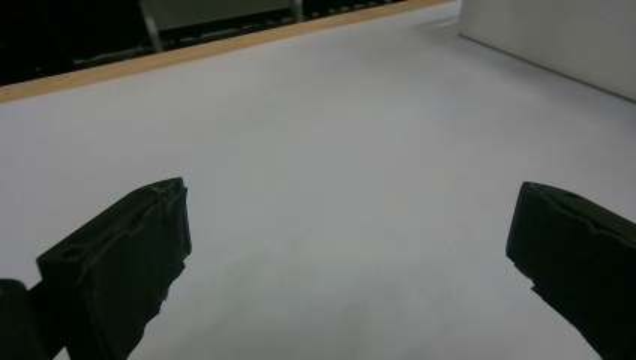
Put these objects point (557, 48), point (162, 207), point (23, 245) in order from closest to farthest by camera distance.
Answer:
point (162, 207), point (23, 245), point (557, 48)

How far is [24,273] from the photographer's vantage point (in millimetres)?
176

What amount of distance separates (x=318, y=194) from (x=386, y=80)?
0.181 m

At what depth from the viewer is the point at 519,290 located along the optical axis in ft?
0.566

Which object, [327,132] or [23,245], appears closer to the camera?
[23,245]

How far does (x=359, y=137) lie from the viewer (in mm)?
270

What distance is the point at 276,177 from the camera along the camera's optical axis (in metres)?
0.234

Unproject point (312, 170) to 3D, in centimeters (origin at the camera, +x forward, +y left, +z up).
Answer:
(24.0, 0.4, 0.7)

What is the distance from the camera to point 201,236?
19.6cm

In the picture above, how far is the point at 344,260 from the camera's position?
185 millimetres

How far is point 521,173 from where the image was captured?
0.785ft

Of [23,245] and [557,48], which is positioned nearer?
[23,245]

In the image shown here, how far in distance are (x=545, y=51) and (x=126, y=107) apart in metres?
0.436

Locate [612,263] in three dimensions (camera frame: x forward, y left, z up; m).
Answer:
(0.063, -0.057, -0.016)

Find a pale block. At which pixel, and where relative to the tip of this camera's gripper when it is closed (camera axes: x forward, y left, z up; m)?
[555,38], offset (0.225, -0.240, 0.157)

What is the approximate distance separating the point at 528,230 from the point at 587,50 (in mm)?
350

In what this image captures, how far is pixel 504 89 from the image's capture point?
0.331 metres

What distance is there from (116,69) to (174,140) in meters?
0.212
